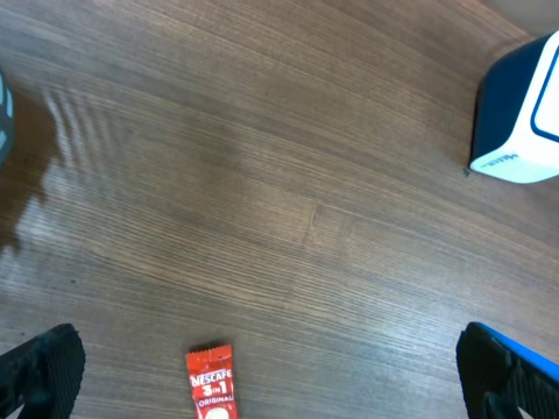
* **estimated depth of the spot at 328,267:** 32.9 centimetres.
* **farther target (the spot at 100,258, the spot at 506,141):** The spot at 506,141.
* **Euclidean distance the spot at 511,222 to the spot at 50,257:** 43.1 centimetres.
